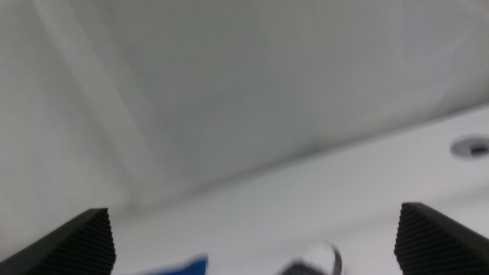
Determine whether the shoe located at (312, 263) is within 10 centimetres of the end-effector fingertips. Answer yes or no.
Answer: no
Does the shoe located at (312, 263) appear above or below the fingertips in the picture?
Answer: below
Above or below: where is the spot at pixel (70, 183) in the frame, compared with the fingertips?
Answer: above
